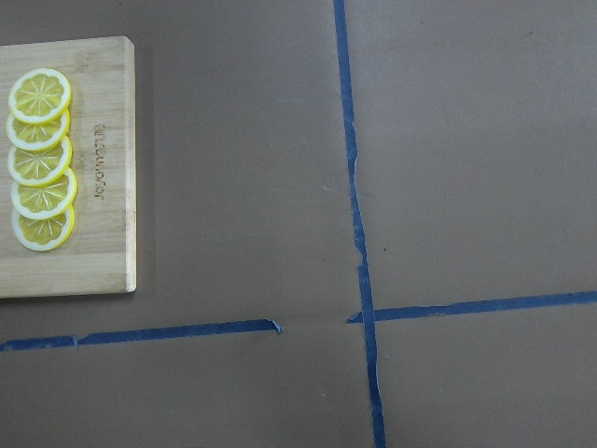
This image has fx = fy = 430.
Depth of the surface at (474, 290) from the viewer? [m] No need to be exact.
0.38 metres
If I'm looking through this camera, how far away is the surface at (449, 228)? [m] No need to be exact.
0.39 metres
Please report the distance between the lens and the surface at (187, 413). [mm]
387 millimetres
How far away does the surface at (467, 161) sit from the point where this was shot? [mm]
393 millimetres
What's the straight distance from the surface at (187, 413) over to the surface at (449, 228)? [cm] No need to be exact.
29 centimetres
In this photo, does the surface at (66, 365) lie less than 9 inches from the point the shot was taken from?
no
